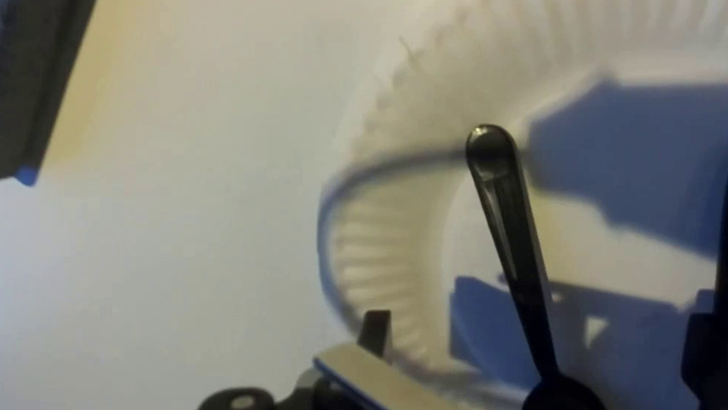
Prompt: distance from the spoon handle @ (491, 163) to the white plate @ (638, 76)? A rough figure will do. Reply in plain English.
Response: Somewhere around 53 millimeters.

Prompt: Would the spoon handle @ (491, 163) make it through a 35 millimeters-wide passage?
Response: yes

Prompt: What is the maximum extent of the spoon handle @ (491, 163)? A rough figure will do. Reply in plain English.
Response: It measures roughly 98 millimeters.

